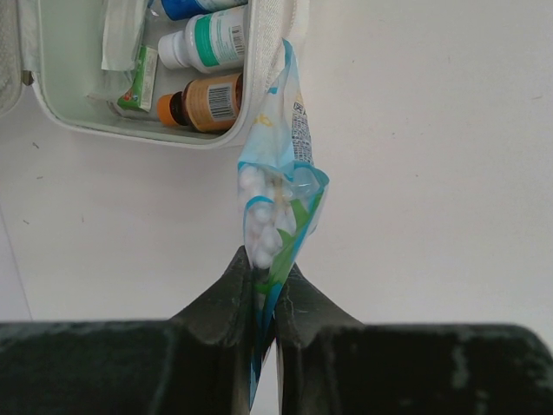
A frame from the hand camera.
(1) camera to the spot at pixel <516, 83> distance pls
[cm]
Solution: 25.7 centimeters
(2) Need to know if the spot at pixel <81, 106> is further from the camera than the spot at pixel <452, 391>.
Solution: yes
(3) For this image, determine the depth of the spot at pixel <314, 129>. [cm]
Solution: 32.1 centimeters
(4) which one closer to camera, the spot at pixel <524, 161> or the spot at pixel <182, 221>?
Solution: the spot at pixel <524, 161>
